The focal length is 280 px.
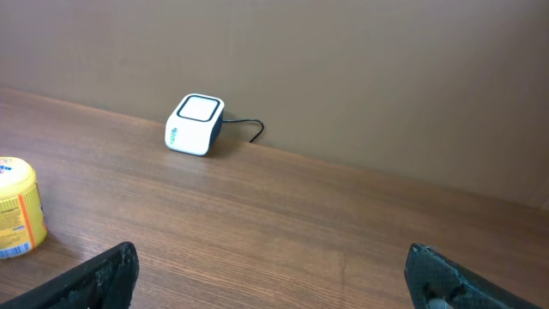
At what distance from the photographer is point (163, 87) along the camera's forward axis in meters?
0.65

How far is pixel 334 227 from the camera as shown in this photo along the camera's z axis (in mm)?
423

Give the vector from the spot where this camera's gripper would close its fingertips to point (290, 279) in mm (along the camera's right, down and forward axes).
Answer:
(22, 110, 225)

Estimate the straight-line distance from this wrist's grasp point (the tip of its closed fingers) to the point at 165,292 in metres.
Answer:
0.24

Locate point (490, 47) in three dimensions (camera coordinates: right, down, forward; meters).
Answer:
(0.408, -0.198, 0.514)

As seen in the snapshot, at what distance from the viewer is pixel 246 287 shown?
0.983 feet

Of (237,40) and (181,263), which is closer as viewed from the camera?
(181,263)

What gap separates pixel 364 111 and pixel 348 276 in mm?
372

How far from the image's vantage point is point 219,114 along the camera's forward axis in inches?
22.22

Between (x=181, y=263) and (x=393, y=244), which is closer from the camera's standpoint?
(x=181, y=263)

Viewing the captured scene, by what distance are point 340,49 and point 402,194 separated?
316 mm

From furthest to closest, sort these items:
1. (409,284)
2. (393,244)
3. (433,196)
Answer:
(433,196) > (393,244) > (409,284)

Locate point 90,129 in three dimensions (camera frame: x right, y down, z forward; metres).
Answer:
(-0.375, -0.051, 0.571)

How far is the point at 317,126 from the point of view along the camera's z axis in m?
0.63

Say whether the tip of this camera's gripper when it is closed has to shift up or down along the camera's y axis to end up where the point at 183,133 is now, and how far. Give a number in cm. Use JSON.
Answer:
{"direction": "up", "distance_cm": 7.3}

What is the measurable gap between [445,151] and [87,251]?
2.192 ft

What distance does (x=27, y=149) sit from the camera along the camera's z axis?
464 mm

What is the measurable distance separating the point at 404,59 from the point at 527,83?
0.24 m

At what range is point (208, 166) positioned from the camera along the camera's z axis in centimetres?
52.0

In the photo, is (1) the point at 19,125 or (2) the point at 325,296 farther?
(1) the point at 19,125

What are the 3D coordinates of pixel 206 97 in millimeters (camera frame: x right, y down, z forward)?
(-142, -121, 601)

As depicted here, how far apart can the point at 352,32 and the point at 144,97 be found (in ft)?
1.61

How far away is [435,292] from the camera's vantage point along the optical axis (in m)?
0.08

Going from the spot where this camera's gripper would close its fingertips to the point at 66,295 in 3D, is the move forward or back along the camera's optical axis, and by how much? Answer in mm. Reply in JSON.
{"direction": "back", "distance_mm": 32}

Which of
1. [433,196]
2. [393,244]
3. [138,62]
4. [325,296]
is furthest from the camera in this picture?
[138,62]

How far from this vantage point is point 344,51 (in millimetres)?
557

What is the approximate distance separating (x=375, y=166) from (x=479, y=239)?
242mm
